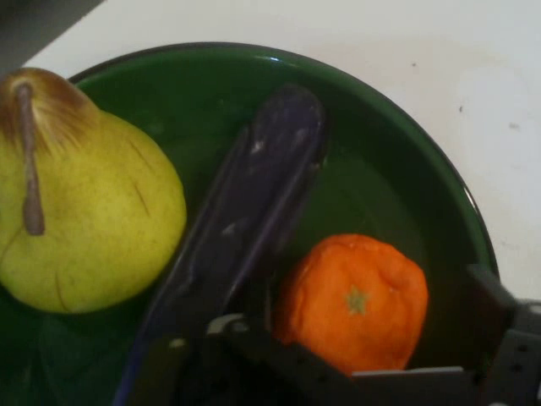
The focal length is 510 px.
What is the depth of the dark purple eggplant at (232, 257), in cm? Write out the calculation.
Actual size ~ 3.1 cm
Edge pixels: (188, 235), (256, 270)
Size in pixels = sqrt((256 - 188)**2 + (270 - 235)**2) = 76 px
Depth = focal length * actual size / size in pixels = 510 * 3.1 / 76 = 20.8 cm
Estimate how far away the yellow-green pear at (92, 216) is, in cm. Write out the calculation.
Actual size ~ 6.8 cm
Edge pixels: (92, 102), (92, 309)
Size in pixels = 309 - 102 = 207 px
Depth = focal length * actual size / size in pixels = 510 * 6.8 / 207 = 16.8 cm
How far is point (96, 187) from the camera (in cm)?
15.6
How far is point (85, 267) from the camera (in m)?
0.161
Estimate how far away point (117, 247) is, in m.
0.163
